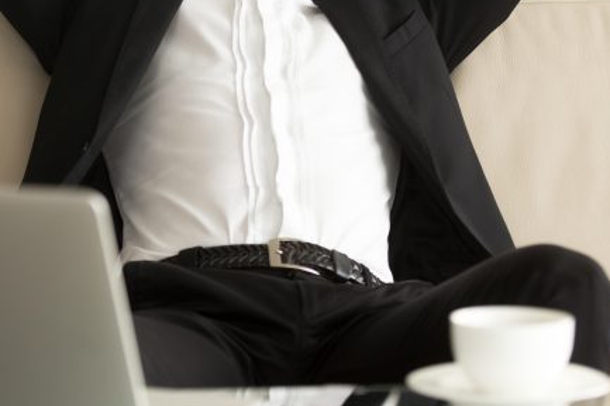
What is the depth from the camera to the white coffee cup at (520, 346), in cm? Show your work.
Edge pixels: (451, 347), (573, 347)
True size across the line of sight ≈ 9.4 cm
Size in pixels = 573 - 451 = 122 px
Focal length ≈ 1280 px
Depth = focal length * true size / size in pixels = 1280 * 9.4 / 122 = 98.6 cm
